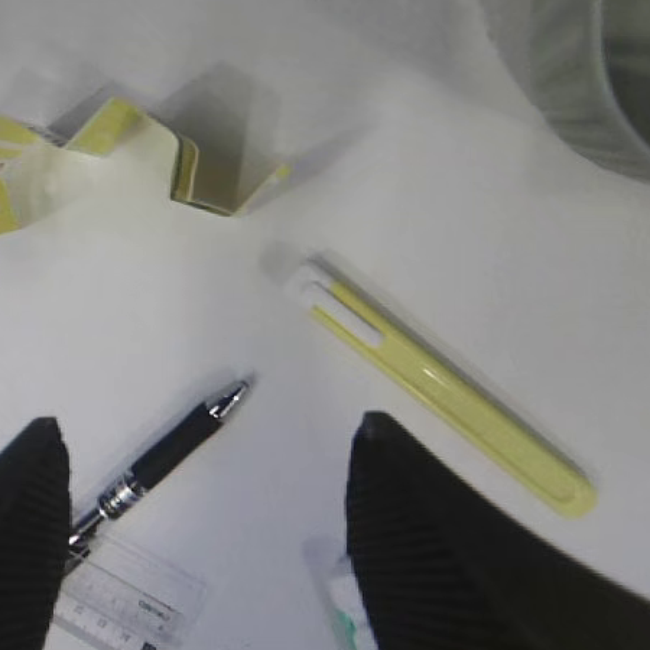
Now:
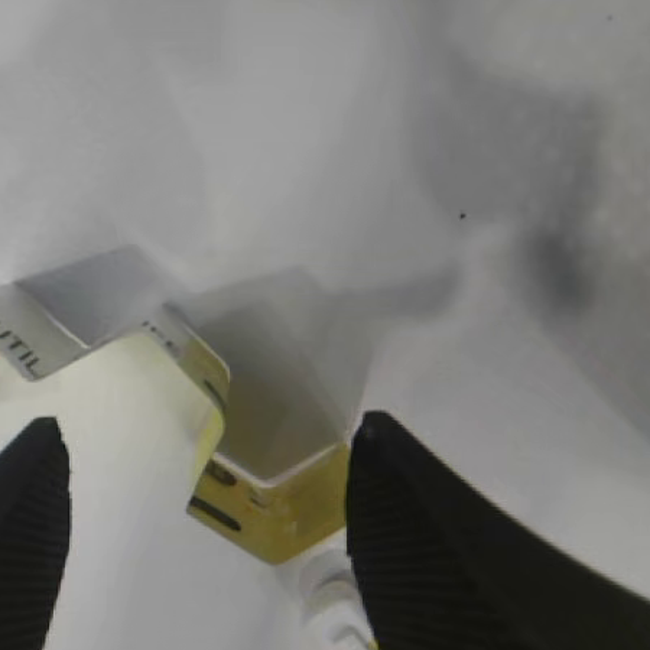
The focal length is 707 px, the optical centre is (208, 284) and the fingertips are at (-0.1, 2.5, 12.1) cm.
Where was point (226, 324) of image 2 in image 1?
[186, 113]
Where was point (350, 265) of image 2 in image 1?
[250, 49]
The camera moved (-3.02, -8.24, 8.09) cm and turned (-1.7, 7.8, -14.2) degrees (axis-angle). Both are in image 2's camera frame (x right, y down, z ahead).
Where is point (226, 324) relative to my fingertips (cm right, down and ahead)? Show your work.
Match in image 1: (186, 113)
Lens distortion: small
With the camera's turn undone = (186, 113) rotated by (1.7, -7.8, 14.2) degrees = (135, 77)
Disparity in y = 77 - 324 = -247 px
Pixels from centre = 77 - 284 = -207 px
Depth = (focal length * move down - pixels from centre * move ahead) / disparity = (707 * (-8.24) - (-207) * 8.09) / (-247) = (-5825.68 - (-1674.63)) / (-247) = -4151.05 / (-247) = 16.8 cm
Right of the camera = (x - centre x) * depth / focal length = (226 - 208) * 16.8 / 707 = 0.4 cm
Down from the camera = (y - centre y) * depth / focal length = (324 - 284) * 16.8 / 707 = 1.0 cm
From the fingertips = (right, down, depth) - fingertips = (0.4, 1.0, 16.8) - (-0.1, 2.5, 12.1) = (0.5, -1.5, 4.7) cm
Between the fingers? no
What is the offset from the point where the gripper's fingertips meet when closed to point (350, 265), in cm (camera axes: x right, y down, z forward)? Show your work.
Match in image 1: (250, 49)
Lens distortion: small
With the camera's turn undone = (250, 49) rotated by (1.7, -7.8, 14.2) degrees = (214, 33)
Disparity in y = 33 - 265 = -232 px
Pixels from centre = 33 - 284 = -251 px
Depth = (focal length * move down - pixels from centre * move ahead) / disparity = (707 * (-8.24) - (-251) * 8.09) / (-232) = (-5825.68 - (-2030.59)) / (-232) = -3795.09 / (-232) = 16.4 cm
Right of the camera = (x - centre x) * depth / focal length = (350 - 208) * 16.4 / 707 = 3.3 cm
Down from the camera = (y - centre y) * depth / focal length = (265 - 284) * 16.4 / 707 = -0.4 cm
From the fingertips = (right, down, depth) - fingertips = (3.3, -0.4, 16.4) - (-0.1, 2.5, 12.1) = (3.4, -2.9, 4.3) cm
Between the fingers? no
